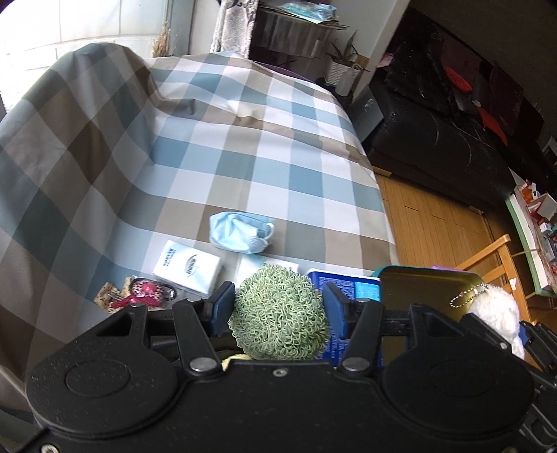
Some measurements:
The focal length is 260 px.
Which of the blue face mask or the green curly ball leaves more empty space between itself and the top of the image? the green curly ball
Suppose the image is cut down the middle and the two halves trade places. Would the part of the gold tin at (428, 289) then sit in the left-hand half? yes
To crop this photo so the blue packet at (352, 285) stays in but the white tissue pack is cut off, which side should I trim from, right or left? left
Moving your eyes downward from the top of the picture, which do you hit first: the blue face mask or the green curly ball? the blue face mask
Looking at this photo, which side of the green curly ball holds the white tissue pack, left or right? left
